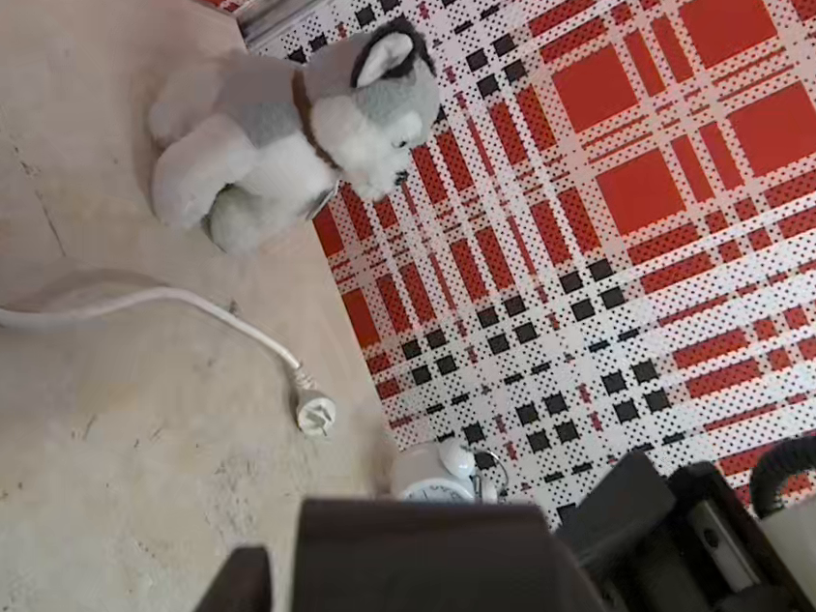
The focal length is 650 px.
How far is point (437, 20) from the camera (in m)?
0.76
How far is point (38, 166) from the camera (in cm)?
41.7
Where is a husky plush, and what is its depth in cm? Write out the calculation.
Location: (266, 129)
Edge pixels: (153, 177), (439, 95)
Size in the image = √((439 − 153)² + (177 − 95)²) = 298 px
Physical size ≈ 22.7 cm
Distance = focal length × physical size / size in the image = 650 × 22.7 / 298 = 49.5 cm
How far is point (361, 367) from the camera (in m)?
0.70
